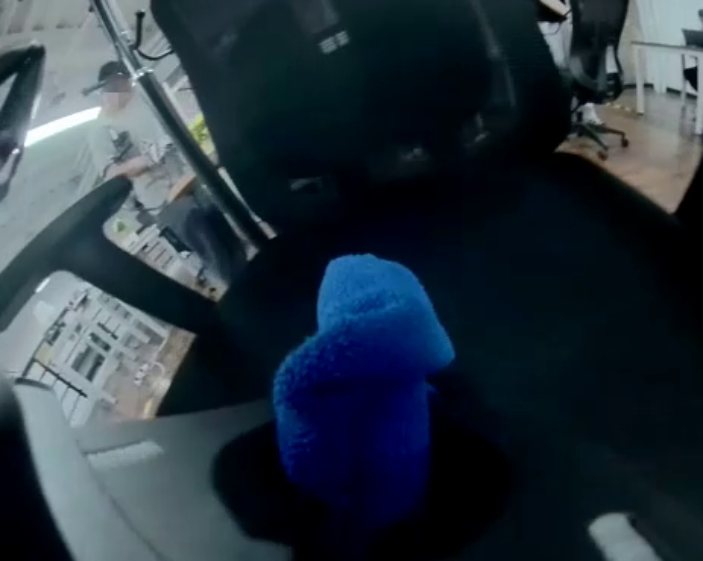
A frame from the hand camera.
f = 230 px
Compute the depth of the fluffy blue cloth @ (363, 388) in camera coordinates. No need to be exact. Reply in plain English.
It's roughly 60 millimetres from the lens.
Tell me how far it is between pixel (439, 122) and the fluffy blue cloth @ (363, 388). No need to be exact. Reply in plain English.
282 millimetres or so.
Would you say pixel (272, 143) lies more than 600 millimetres from where the camera is?
no
